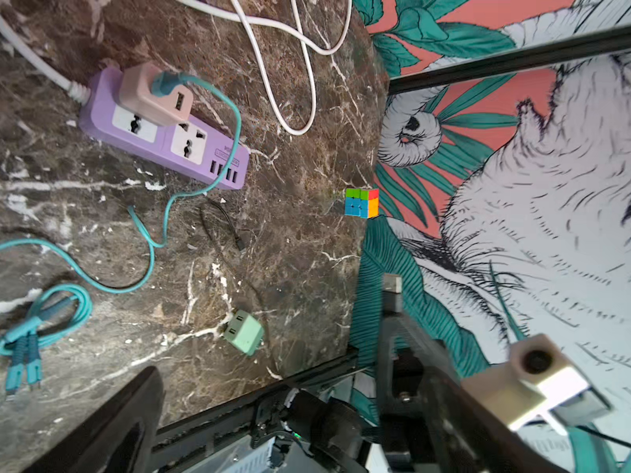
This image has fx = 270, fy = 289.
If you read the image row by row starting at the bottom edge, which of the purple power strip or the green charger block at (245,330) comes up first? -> the green charger block
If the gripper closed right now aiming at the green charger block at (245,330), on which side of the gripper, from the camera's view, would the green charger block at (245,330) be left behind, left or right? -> left
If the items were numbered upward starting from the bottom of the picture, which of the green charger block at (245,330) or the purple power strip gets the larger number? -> the purple power strip
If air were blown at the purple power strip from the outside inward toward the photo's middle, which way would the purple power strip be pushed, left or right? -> right
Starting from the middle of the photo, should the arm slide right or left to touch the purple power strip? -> left
